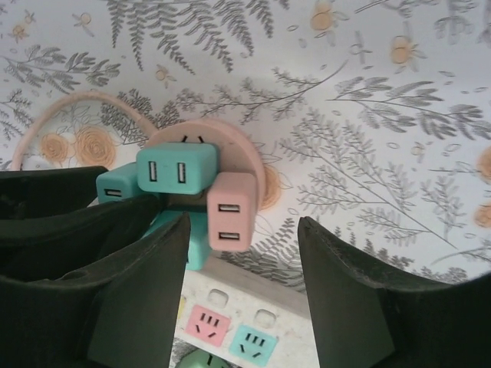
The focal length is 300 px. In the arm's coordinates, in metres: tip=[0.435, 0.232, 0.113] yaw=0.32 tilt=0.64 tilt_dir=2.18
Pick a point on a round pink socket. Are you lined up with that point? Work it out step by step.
Round pink socket: at (239, 155)
Where the gripper would land if lowered vertically: (253, 204)
Offset right in the picture ~ -0.018 m
Offset up in the picture ~ 0.022 m
Picture right, in the arm's axes = (cos(yaw), sin(yaw)) = (cos(0.32), sin(0.32)) = (0.949, 0.315)
Picture up, in the arm's axes = (-sin(yaw), cos(yaw)) = (-0.315, 0.949)
Move = offset right * picture right + offset up * picture up = -0.018 * (0.949, 0.315) + 0.022 * (-0.315, 0.949) = (-0.024, 0.015) m
Target = tip + move = (0.435, 0.232) + (-0.024, 0.015) = (0.411, 0.247) m
Distance to move = sqrt((-0.024)**2 + 0.015**2) = 0.028 m
Lined up (within 0.02 m)? 0.028 >= 0.02, so no
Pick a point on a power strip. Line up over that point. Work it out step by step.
Power strip: at (222, 294)
Where the gripper would land if lowered vertically: (253, 204)
Offset right in the picture ~ -0.032 m
Offset up in the picture ~ -0.095 m
Picture right, in the arm's axes = (cos(yaw), sin(yaw)) = (cos(0.32), sin(0.32)) = (0.949, 0.315)
Picture up, in the arm's axes = (-sin(yaw), cos(yaw)) = (-0.315, 0.949)
Move = offset right * picture right + offset up * picture up = -0.032 * (0.949, 0.315) + (-0.095) * (-0.315, 0.949) = (0.000, -0.100) m
Target = tip + move = (0.435, 0.232) + (0.000, -0.100) = (0.435, 0.132) m
Distance to move = sqrt(0.000**2 + (-0.100)**2) = 0.100 m
Lined up to begin with (within 0.02 m)? 0.100 >= 0.02, so no
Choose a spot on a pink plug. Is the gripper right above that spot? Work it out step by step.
Pink plug: at (232, 195)
Where the gripper would land if lowered vertically: (253, 204)
Offset right in the picture ~ -0.012 m
Offset up in the picture ~ 0.006 m
Picture right, in the arm's axes = (cos(yaw), sin(yaw)) = (cos(0.32), sin(0.32)) = (0.949, 0.315)
Picture up, in the arm's axes = (-sin(yaw), cos(yaw)) = (-0.315, 0.949)
Move = offset right * picture right + offset up * picture up = -0.012 * (0.949, 0.315) + 0.006 * (-0.315, 0.949) = (-0.013, 0.002) m
Target = tip + move = (0.435, 0.232) + (-0.013, 0.002) = (0.422, 0.234) m
Distance to move = sqrt((-0.013)**2 + 0.002**2) = 0.013 m
Lined up (within 0.02 m)? 0.013 < 0.02, so yes
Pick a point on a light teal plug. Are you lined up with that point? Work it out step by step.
Light teal plug: at (169, 168)
Where the gripper would land if lowered vertically: (253, 204)
Offset right in the picture ~ -0.048 m
Offset up in the picture ~ 0.020 m
Picture right, in the arm's axes = (cos(yaw), sin(yaw)) = (cos(0.32), sin(0.32)) = (0.949, 0.315)
Picture up, in the arm's axes = (-sin(yaw), cos(yaw)) = (-0.315, 0.949)
Move = offset right * picture right + offset up * picture up = -0.048 * (0.949, 0.315) + 0.020 * (-0.315, 0.949) = (-0.052, 0.004) m
Target = tip + move = (0.435, 0.232) + (-0.052, 0.004) = (0.383, 0.236) m
Distance to move = sqrt((-0.052)**2 + 0.004**2) = 0.052 m
Lined up (within 0.02 m)? 0.052 >= 0.02, so no
